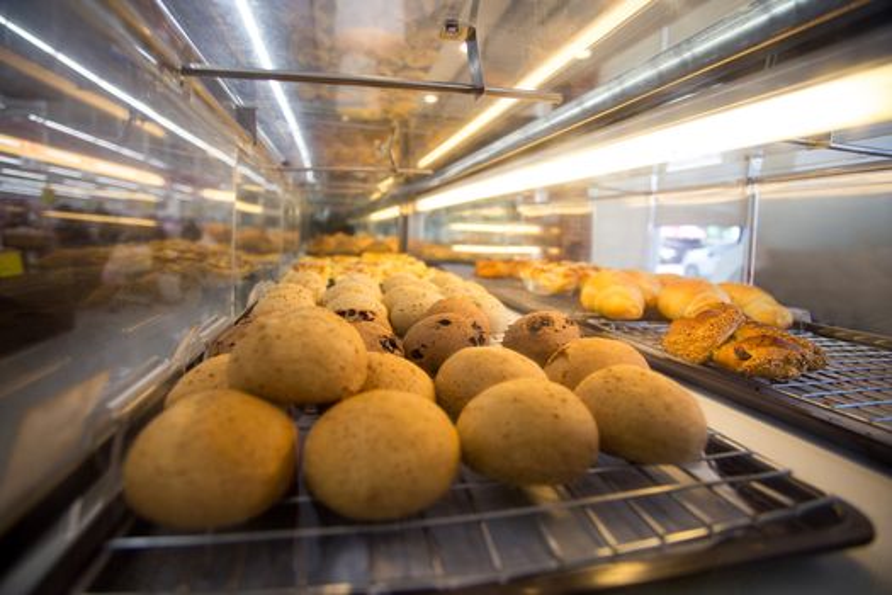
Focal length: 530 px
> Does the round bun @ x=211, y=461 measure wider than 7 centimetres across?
yes
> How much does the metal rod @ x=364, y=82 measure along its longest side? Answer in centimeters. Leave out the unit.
40.3
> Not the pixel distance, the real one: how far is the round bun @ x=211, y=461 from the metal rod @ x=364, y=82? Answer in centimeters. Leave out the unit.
40.8
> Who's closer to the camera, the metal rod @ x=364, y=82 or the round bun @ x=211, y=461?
round bun
